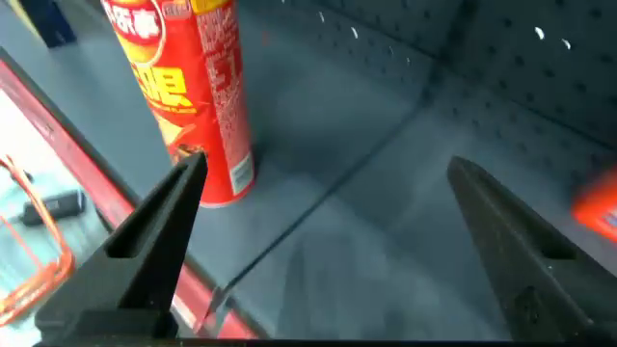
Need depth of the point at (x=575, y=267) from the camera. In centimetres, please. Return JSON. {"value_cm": 7.3}
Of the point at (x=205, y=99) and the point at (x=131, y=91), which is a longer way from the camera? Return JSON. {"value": "point at (x=131, y=91)"}
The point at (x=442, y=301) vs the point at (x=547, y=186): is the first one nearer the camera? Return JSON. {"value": true}
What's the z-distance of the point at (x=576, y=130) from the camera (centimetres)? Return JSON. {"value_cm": 26.2}
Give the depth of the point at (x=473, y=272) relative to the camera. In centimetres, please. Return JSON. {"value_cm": 25.3}
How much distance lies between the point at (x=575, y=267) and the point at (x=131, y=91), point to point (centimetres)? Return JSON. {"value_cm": 42.2}
